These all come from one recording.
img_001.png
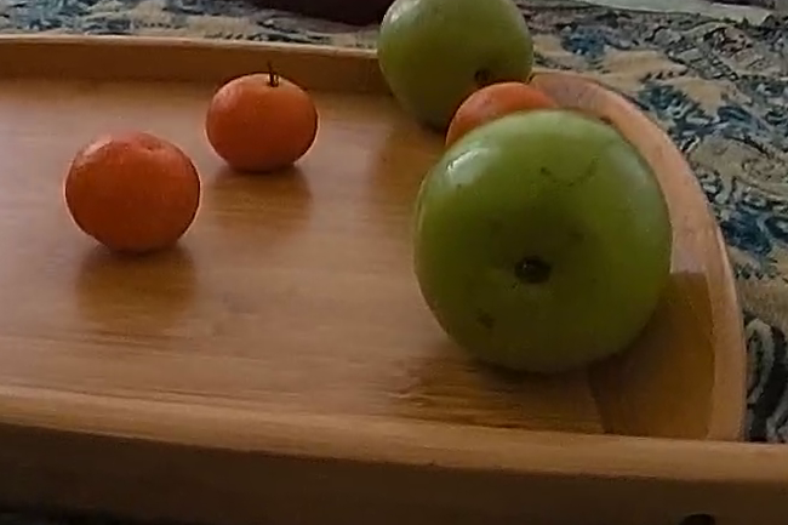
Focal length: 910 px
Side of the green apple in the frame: right.
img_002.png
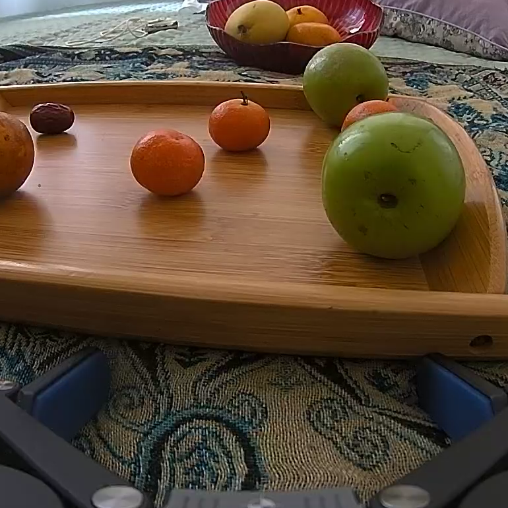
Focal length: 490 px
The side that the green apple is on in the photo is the right.
